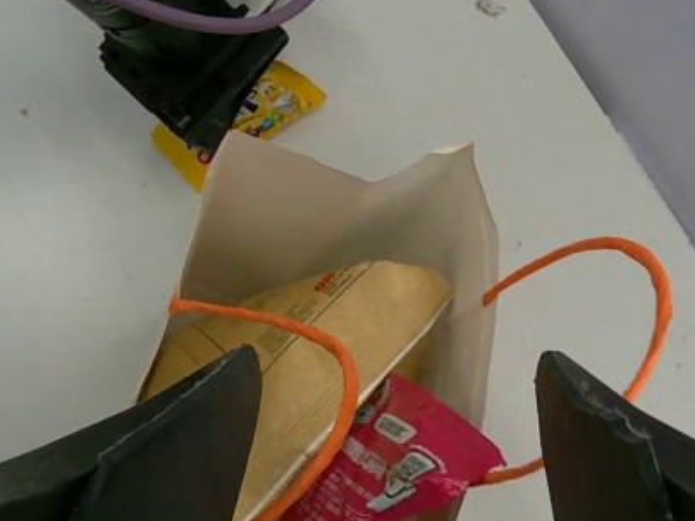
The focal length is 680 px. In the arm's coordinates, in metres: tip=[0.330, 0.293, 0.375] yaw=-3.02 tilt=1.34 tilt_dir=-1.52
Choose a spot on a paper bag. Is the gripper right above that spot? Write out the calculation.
Paper bag: pixel (284, 219)
Where the gripper would land: (328, 449)
Error right in the picture ≈ -0.022 m
Error up in the picture ≈ 0.099 m
Picture right, in the arm's axes = (cos(yaw), sin(yaw)) = (cos(-3.02), sin(-3.02)) = (-0.993, -0.121)
Picture up, in the arm's axes = (-sin(yaw), cos(yaw)) = (0.121, -0.993)
Move = error right × picture right + error up × picture up = -0.022 × (-0.993, -0.121) + 0.099 × (0.121, -0.993) = (0.034, -0.096) m
Goal = tip + move = (0.330, 0.293) + (0.034, -0.096) = (0.364, 0.197) m
Length of the move = √(0.034² + (-0.096)²) = 0.102 m
Lined up (within 0.02 m)? 0.102 ≥ 0.02, so no
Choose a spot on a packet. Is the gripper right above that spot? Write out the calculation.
Packet: pixel (412, 456)
Where the gripper would land: (328, 449)
Error right in the picture ≈ 0.027 m
Error up in the picture ≈ -0.003 m
Picture right, in the arm's axes = (cos(yaw), sin(yaw)) = (cos(-3.02), sin(-3.02)) = (-0.993, -0.121)
Picture up, in the arm's axes = (-sin(yaw), cos(yaw)) = (0.121, -0.993)
Move = error right × picture right + error up × picture up = 0.027 × (-0.993, -0.121) + (-0.003) × (0.121, -0.993) = (-0.027, 0.000) m
Goal = tip + move = (0.330, 0.293) + (-0.027, 0.000) = (0.303, 0.293) m
Length of the move = √((-0.027)² + 0.000²) = 0.027 m
Lined up (within 0.02 m)? 0.027 ≥ 0.02, so no
